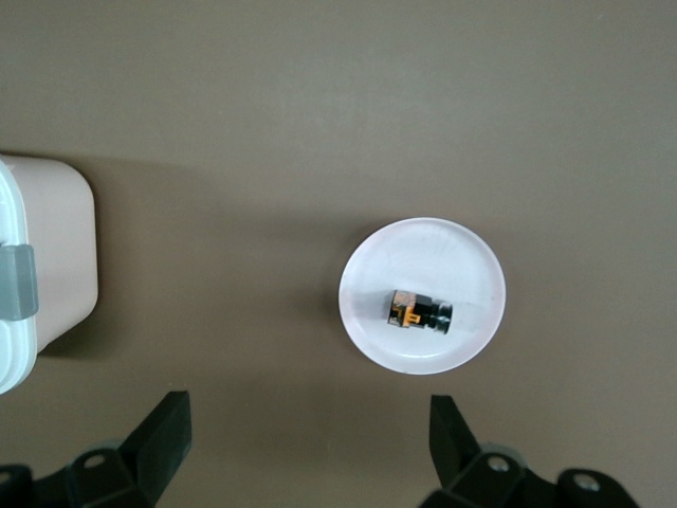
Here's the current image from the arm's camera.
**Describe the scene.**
A round white plate holding a small black-and-orange component sits on a plain grey-brown surface. Part of a white container with a pale blue edge and a grey clip is visible at the left. Two black gripper fingers reach in from the bottom.

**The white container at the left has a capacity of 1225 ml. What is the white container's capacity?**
1225 ml

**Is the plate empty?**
No, there is a small black-and-orange part on it.

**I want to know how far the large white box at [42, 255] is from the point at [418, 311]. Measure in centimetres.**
36.9 cm

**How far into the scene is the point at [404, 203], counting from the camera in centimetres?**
45.6 cm

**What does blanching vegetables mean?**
Briefly boiling, then chilling in ice water

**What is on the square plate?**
The plate is round; a small black-and-orange component

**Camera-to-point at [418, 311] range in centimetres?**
44.4 cm

